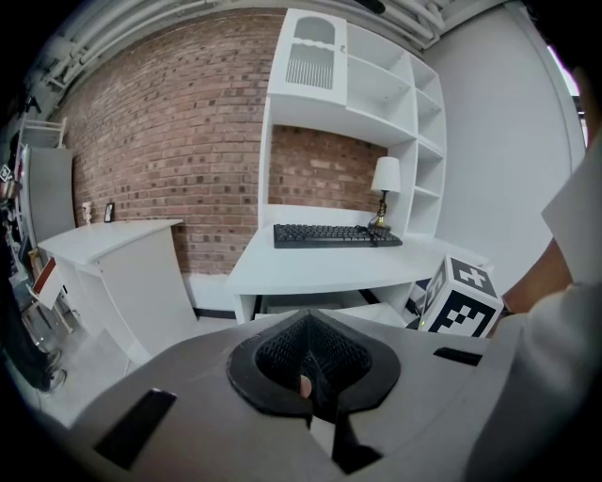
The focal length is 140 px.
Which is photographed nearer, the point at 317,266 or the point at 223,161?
the point at 317,266

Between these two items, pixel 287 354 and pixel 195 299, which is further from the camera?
pixel 195 299

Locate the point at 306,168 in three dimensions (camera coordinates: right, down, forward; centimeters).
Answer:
(0.2, -40.3, 75.7)

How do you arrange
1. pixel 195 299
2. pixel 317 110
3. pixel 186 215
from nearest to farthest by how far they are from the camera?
pixel 317 110 < pixel 186 215 < pixel 195 299

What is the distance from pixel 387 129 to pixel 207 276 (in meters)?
1.344

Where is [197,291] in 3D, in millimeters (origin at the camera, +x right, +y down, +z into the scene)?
(-781, 370, 846)

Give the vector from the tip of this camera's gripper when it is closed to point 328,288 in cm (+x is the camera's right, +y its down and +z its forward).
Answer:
(2.8, 2.4, 10.7)

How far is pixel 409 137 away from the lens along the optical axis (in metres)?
0.524

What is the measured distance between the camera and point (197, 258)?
799 millimetres

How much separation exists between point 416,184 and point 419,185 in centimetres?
3.6

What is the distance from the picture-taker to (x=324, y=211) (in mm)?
777

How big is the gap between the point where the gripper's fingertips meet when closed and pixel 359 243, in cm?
33.1

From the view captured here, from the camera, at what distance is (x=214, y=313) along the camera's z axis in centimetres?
92.4

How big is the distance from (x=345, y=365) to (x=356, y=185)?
92.4 cm

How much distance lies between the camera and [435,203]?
0.668 m

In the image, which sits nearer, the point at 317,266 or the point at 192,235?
the point at 317,266

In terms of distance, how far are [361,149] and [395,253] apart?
2.389 feet

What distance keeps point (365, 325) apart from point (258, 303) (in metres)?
0.372

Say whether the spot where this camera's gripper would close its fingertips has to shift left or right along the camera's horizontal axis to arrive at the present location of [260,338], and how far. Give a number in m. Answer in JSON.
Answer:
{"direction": "left", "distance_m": 0.033}

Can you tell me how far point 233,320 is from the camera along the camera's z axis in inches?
37.28

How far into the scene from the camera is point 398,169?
1.971 ft

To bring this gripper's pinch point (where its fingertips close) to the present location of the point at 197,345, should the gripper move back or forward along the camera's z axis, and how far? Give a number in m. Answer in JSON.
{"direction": "back", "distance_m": 0.058}

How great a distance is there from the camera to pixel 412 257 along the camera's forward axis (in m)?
0.355

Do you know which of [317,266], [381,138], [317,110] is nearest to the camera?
[317,266]

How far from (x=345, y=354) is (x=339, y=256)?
27.1 centimetres

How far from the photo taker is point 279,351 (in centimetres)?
7.2

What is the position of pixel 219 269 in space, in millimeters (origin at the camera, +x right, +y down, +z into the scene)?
(-571, 197, 851)
